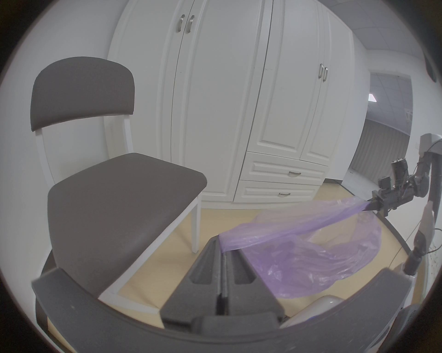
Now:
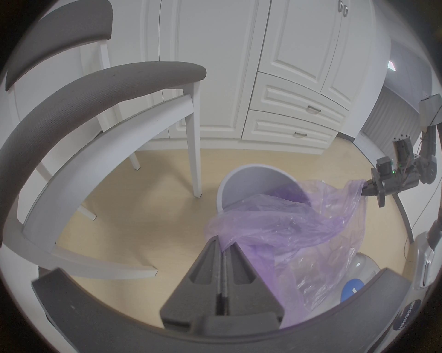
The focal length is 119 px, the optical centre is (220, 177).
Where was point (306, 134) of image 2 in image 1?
[290, 193]
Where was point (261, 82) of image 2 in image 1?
[249, 159]
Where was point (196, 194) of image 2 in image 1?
[194, 250]
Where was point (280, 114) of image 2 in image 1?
[266, 181]
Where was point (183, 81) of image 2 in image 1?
[193, 197]
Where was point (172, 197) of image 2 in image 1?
[173, 251]
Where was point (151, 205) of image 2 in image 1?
[155, 256]
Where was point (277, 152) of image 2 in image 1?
[264, 210]
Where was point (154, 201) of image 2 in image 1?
[158, 253]
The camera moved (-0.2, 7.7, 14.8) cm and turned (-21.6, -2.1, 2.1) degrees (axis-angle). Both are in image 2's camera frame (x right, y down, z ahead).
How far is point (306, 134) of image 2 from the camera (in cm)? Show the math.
In image 1: (290, 193)
Lens distortion: too large to triangulate
Depth by eye ≈ 66.1 cm
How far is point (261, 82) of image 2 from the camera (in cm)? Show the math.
In image 1: (249, 159)
Lens distortion: too large to triangulate
Depth by eye ≈ 42.7 cm
